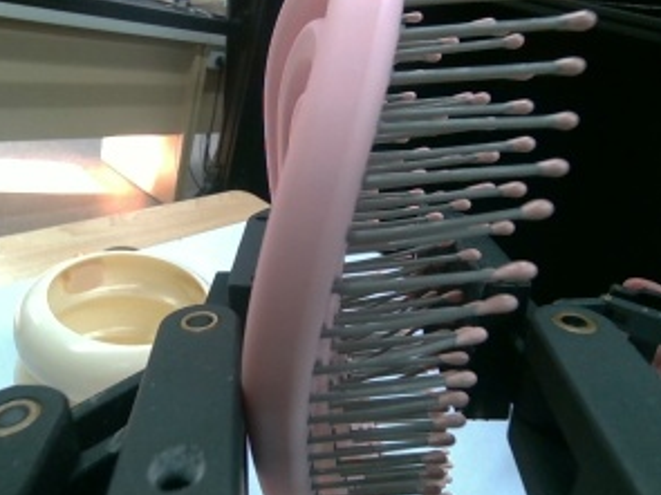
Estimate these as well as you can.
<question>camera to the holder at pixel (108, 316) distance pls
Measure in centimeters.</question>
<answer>27.6 cm</answer>
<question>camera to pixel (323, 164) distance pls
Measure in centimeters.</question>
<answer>5.7 cm</answer>
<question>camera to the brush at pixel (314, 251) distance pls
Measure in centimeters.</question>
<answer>5.9 cm</answer>
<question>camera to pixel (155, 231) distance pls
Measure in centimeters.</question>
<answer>51.8 cm</answer>
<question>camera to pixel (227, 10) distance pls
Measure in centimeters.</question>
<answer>142.0 cm</answer>
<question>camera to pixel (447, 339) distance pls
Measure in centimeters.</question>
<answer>8.0 cm</answer>
